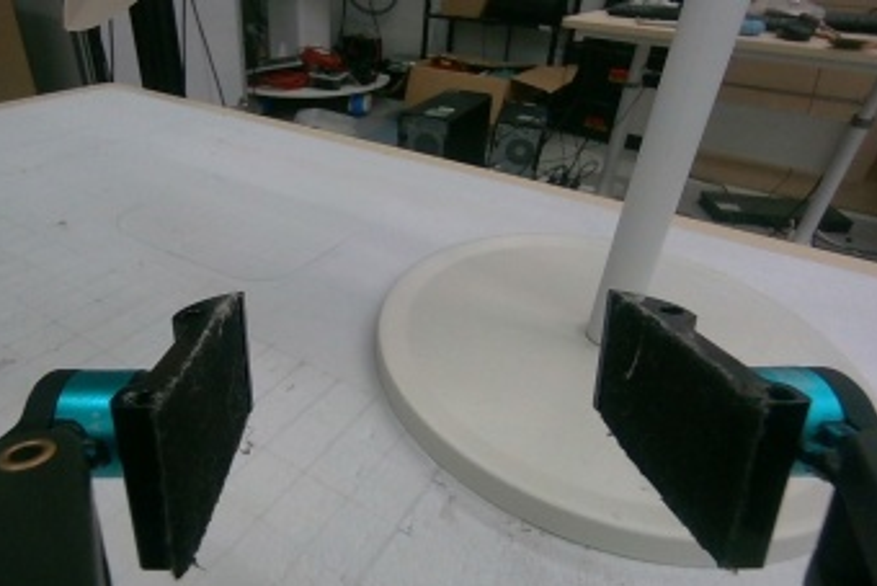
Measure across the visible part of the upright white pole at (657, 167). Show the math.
Real span ≈ 1.9 cm
Endpoints: (637, 160), (688, 178)
Span in pixels = √((688 − 637)² + (178 − 160)²) = 54 px
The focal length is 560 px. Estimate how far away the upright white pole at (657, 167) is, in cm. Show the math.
Distance = focal length × real span / span in pixels = 560 × 1.9 / 54 = 19.7 cm
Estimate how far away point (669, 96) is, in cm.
19.3
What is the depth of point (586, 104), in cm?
257.4
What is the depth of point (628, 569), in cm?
17.3
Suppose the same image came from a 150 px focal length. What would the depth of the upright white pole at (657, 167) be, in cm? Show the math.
Distance = focal length × real span / span in pixels = 150 × 1.9 / 54 = 5.3 cm
